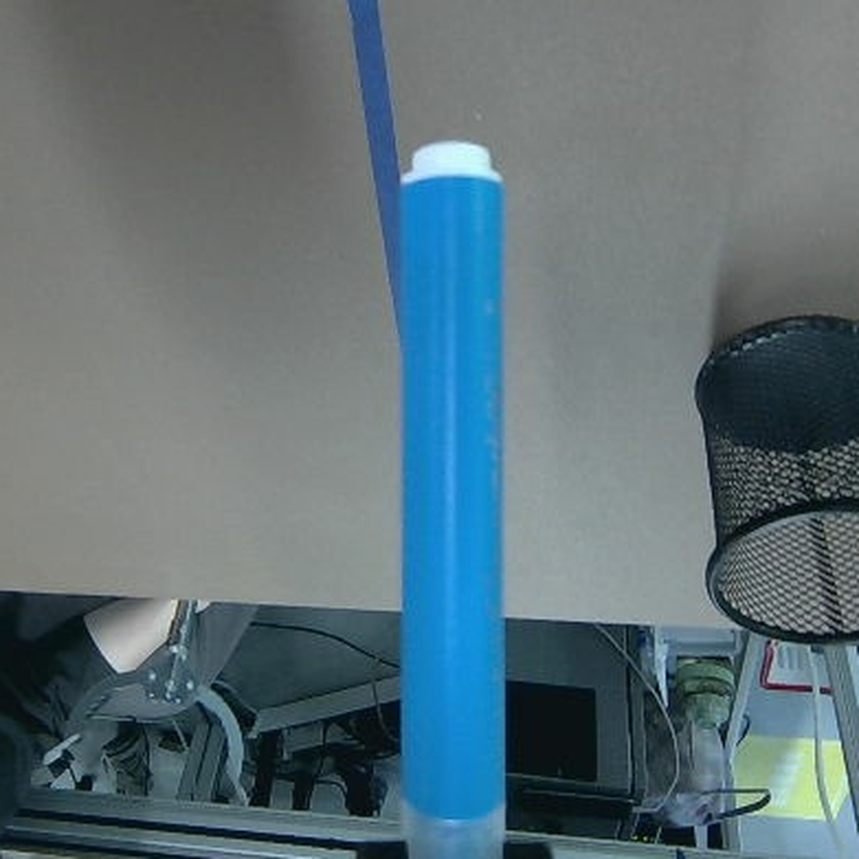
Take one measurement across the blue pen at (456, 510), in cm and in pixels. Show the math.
True span ≈ 1.2 cm
Opposite edges: (406, 511), (500, 510)
Span in the image = √((500 - 406)² + (511 - 510)²) = 94 px
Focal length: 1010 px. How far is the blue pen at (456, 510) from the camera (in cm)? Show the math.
Distance = focal length × true span / span in the image = 1010 × 1.2 / 94 = 12.9 cm
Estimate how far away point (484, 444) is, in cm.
12.7
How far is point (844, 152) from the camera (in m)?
0.347
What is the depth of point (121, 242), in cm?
42.5
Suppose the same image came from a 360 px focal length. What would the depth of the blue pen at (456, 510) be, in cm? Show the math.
Distance = focal length × true span / span in the image = 360 × 1.2 / 94 = 4.6 cm
